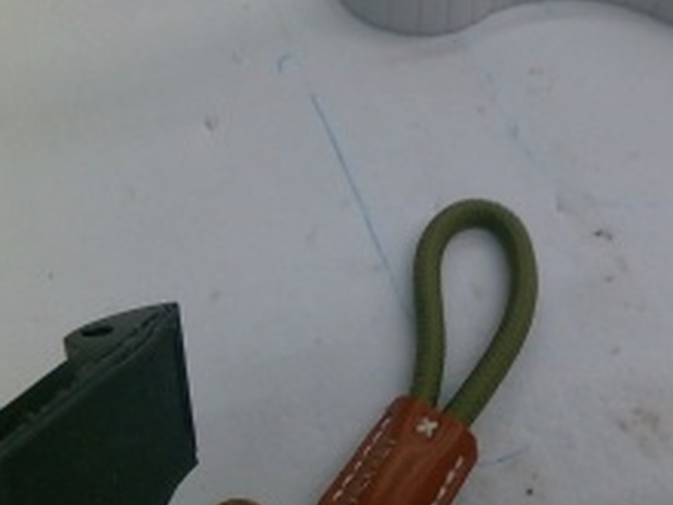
Tell me the distance from the camera to the spot at (x=659, y=283). -> 17.0 cm
I need to know which is nearer the camera, the spot at (x=573, y=160) or the spot at (x=316, y=47). -> The spot at (x=573, y=160)
How far does the spot at (x=316, y=47) sit from the spot at (x=622, y=381)? -> 14.5 cm
If I'm looking through this camera, how far away is the spot at (x=411, y=44)? -> 22.7 cm
Which is at a greater distance from the camera, the spot at (x=255, y=151) or the spot at (x=579, y=304)? -> The spot at (x=255, y=151)
Are the camera and the spot at (x=622, y=381) more than 7 cm apart? True or false? -> True
